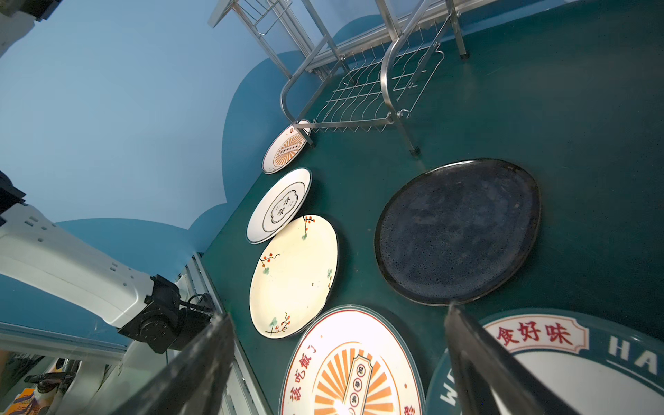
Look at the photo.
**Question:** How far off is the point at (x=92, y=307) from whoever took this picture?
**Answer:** about 30.3 cm

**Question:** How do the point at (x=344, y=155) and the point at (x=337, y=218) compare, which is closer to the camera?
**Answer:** the point at (x=337, y=218)

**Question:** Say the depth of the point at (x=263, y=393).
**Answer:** about 32.7 cm

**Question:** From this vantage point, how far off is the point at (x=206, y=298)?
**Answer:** about 51.1 cm

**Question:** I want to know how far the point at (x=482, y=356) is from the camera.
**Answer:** about 7.2 cm

